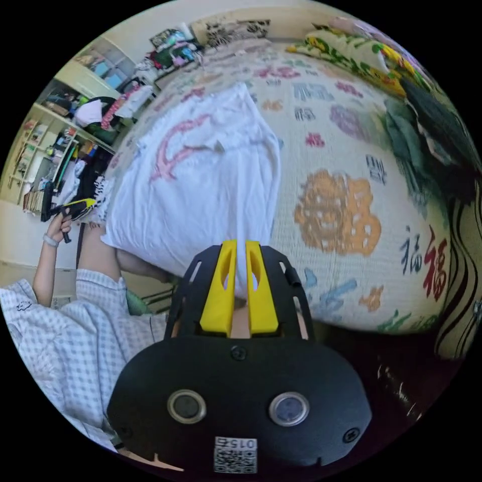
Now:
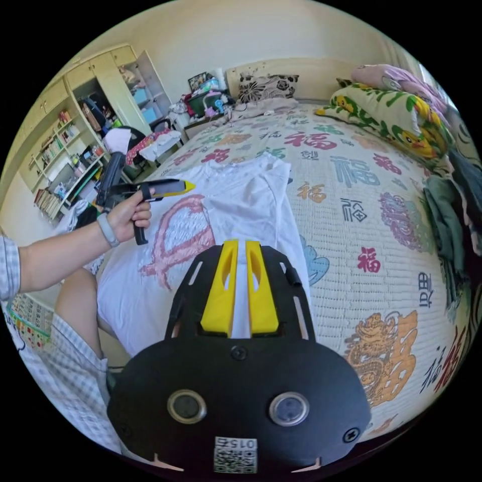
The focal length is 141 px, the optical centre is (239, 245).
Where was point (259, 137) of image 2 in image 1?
[230, 74]
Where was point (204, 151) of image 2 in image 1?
[181, 94]
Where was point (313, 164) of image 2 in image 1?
[275, 88]
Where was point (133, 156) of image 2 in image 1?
[110, 120]
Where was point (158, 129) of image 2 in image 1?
[127, 89]
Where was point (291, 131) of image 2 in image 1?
[260, 66]
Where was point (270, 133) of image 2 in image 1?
[240, 69]
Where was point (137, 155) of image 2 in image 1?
[113, 117]
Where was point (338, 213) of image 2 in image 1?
[291, 116]
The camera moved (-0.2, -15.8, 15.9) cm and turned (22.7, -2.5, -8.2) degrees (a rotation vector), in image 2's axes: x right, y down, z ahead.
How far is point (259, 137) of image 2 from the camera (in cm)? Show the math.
In image 1: (230, 74)
Lens distortion: too large to triangulate
Depth by eye ≈ 62.0 cm
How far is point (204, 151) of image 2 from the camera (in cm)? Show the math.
In image 1: (181, 94)
Lens distortion: too large to triangulate
Depth by eye ≈ 71.5 cm
